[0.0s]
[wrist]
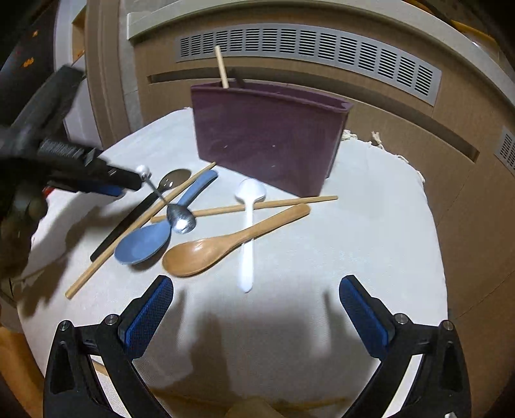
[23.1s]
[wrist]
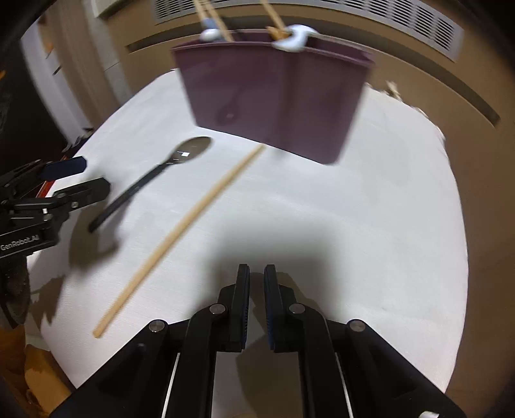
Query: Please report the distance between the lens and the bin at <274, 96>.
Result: 13.5 cm
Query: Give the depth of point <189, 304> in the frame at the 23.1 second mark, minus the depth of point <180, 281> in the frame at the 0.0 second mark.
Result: -2.6 cm
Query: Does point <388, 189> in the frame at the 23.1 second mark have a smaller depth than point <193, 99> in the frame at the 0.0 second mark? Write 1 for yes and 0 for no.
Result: 1
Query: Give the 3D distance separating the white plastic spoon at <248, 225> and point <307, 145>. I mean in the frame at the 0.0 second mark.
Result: 9.5 cm
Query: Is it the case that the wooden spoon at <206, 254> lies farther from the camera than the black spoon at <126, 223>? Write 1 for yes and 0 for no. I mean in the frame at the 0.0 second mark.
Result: 0
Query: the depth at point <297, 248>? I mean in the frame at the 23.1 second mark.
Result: 13.6 cm
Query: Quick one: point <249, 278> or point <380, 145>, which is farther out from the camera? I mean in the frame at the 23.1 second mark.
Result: Point <380, 145>
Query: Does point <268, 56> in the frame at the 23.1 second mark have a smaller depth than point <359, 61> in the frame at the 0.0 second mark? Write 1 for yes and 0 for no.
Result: 1
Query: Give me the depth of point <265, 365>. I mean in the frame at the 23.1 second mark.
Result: 9.9 cm
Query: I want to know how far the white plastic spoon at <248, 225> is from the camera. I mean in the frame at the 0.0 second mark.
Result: 18.9 cm
